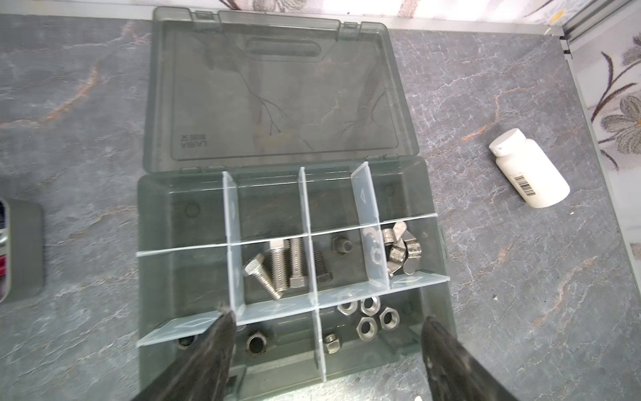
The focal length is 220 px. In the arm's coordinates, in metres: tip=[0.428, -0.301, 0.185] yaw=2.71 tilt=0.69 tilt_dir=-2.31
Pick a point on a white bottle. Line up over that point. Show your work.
White bottle: pixel (528, 173)
Spot straight below the gripper: (292, 275)
Offset right in the picture ~ 0.311 m
Offset up in the picture ~ 0.117 m
Picture right, in the arm's axes = (cos(yaw), sin(yaw)) = (cos(2.71), sin(2.71)) = (-0.908, 0.418)
Picture up, in the arm's axes = (-sin(yaw), cos(yaw)) = (-0.418, -0.908)
Move = offset right * picture right + offset up * picture up = 0.311 * (-0.908, 0.418) + 0.117 * (-0.418, -0.908) = (-0.331, 0.024) m
Goal = tip + move = (0.428, -0.301) + (-0.331, 0.024) = (0.097, -0.277) m
Length of the move = sqrt((-0.331)**2 + 0.024**2) = 0.332 m
Lined up already (within 0.02 m)? 0.332 >= 0.02, so no
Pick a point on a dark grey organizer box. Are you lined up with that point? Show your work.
Dark grey organizer box: pixel (155, 277)
Spot straight below the gripper: (292, 275)
Offset right in the picture ~ -0.130 m
Offset up in the picture ~ 0.001 m
Picture right, in the arm's axes = (cos(yaw), sin(yaw)) = (cos(2.71), sin(2.71)) = (-0.908, 0.418)
Picture up, in the arm's axes = (-sin(yaw), cos(yaw)) = (-0.418, -0.908)
Move = offset right * picture right + offset up * picture up = -0.130 * (-0.908, 0.418) + 0.001 * (-0.418, -0.908) = (0.118, -0.055) m
Goal = tip + move = (0.428, -0.301) + (0.118, -0.055) = (0.546, -0.356) m
Length of the move = sqrt(0.118**2 + (-0.055)**2) = 0.130 m
Lined up (within 0.02 m)? 0.130 >= 0.02, so no
